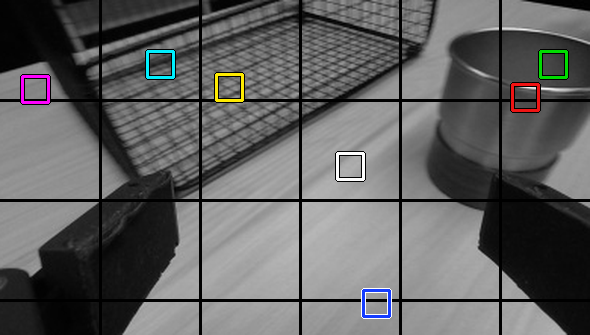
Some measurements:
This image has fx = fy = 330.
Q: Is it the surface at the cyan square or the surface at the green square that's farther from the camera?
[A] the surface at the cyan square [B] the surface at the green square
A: [A] the surface at the cyan square
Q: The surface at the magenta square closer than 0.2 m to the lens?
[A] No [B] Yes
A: [A] No
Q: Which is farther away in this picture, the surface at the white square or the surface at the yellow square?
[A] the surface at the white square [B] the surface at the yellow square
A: [B] the surface at the yellow square
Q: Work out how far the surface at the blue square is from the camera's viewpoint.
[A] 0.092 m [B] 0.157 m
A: [B] 0.157 m
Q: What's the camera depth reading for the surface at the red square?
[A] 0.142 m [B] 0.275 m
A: [A] 0.142 m
